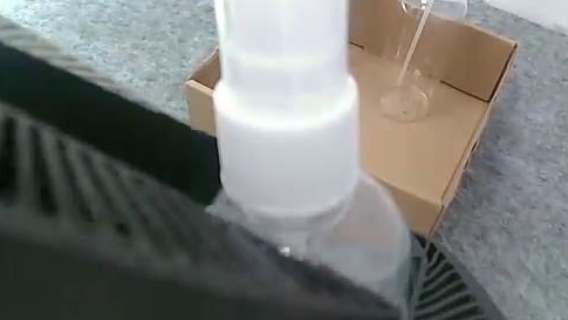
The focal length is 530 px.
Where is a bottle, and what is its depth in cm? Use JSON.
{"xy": [432, 0], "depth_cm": 33.8}
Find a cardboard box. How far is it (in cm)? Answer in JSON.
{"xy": [418, 158], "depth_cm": 32.8}
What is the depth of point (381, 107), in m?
0.351
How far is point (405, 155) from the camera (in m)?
0.329
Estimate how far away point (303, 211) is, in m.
0.090
